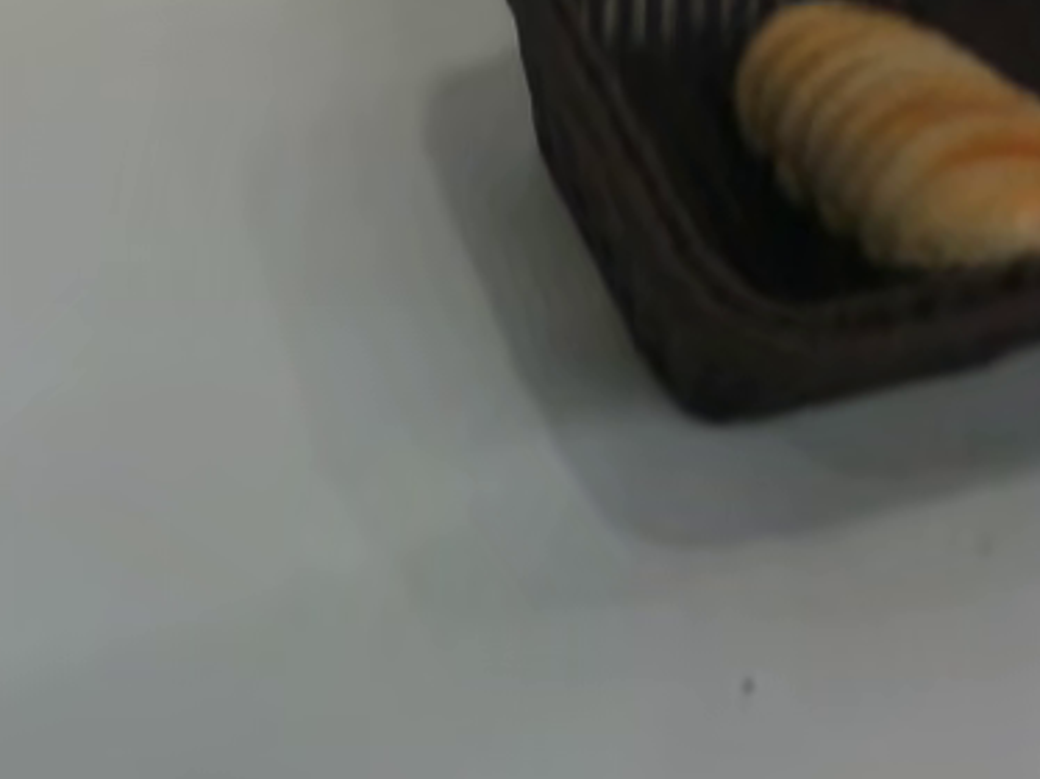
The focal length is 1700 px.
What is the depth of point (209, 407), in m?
0.538
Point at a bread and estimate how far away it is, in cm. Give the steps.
Position in the image: (919, 137)
Edge pixels: (856, 244), (978, 58)
Span in pixels = √((978 − 856)² + (244 − 58)²) = 222 px
True span ≈ 6.4 cm
Distance = focal length × true span ÷ span in pixels = 1700 × 6.4 ÷ 222 = 49.0 cm
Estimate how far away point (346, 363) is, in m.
0.546
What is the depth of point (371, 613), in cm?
50.5
